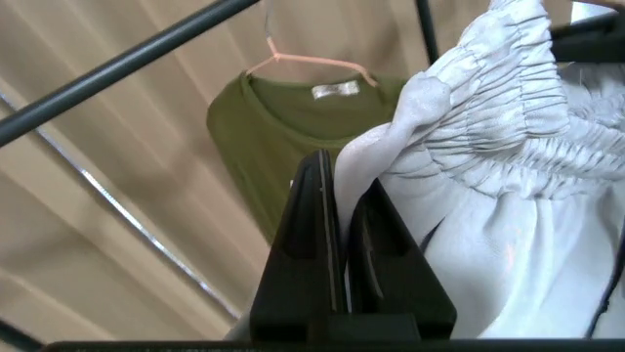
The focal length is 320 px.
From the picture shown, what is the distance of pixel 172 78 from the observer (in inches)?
20.41

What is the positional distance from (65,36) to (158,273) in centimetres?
43.9

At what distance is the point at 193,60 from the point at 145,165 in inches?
7.83

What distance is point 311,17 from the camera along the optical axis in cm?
57.4

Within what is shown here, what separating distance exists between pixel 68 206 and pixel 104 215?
5.4cm

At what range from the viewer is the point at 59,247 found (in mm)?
542

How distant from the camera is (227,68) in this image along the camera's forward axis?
21.48 inches

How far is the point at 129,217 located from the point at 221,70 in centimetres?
31.1

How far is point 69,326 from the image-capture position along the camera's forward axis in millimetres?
612

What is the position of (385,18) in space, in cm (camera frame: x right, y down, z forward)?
(14.9, -31.6, 63.1)

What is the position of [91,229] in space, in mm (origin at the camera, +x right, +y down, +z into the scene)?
(-381, 92, 546)

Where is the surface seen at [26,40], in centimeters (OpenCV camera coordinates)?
(-37.7, -18.0, 41.7)

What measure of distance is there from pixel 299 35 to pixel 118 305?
0.647 meters

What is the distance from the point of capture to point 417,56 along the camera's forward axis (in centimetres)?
69.9

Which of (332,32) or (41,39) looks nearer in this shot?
(41,39)

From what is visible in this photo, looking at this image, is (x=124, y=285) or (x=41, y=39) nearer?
(x=41, y=39)

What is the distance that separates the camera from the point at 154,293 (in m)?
0.653

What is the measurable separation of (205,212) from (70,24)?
0.365 meters

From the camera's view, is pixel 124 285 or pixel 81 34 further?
pixel 124 285

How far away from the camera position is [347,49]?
630 millimetres

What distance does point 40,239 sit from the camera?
0.526 meters
